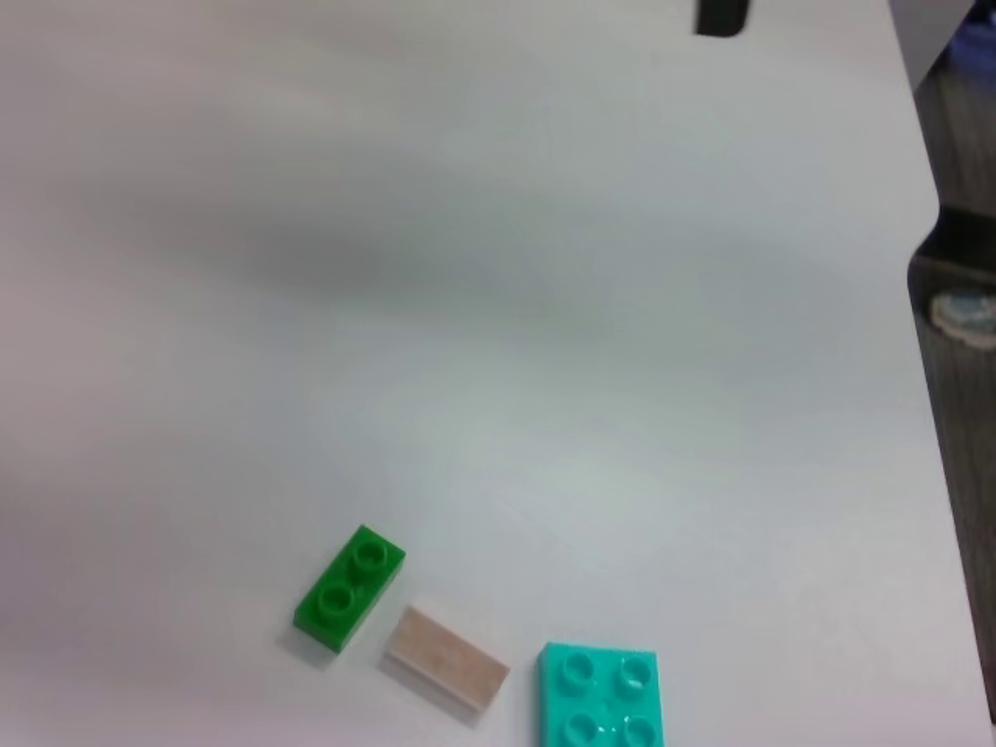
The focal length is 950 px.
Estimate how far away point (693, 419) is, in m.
0.317
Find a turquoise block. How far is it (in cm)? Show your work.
Location: (603, 694)
Endpoints: (537, 694), (660, 694)
Apparent size = 660 - 537 = 123 px
True size ≈ 3.2 cm
Depth = focal length * true size / apparent size = 950 * 3.2 / 123 = 24.7 cm
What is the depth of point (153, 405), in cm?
28.1
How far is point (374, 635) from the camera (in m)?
0.253
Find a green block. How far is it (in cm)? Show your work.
Location: (350, 585)
Endpoints: (313, 638), (383, 539)
Apparent size = sqrt((383 - 313)^2 + (638 - 539)^2) = 121 px
True size ≈ 3.1 cm
Depth = focal length * true size / apparent size = 950 * 3.1 / 121 = 24.3 cm
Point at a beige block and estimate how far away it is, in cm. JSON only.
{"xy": [447, 665], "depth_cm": 24.6}
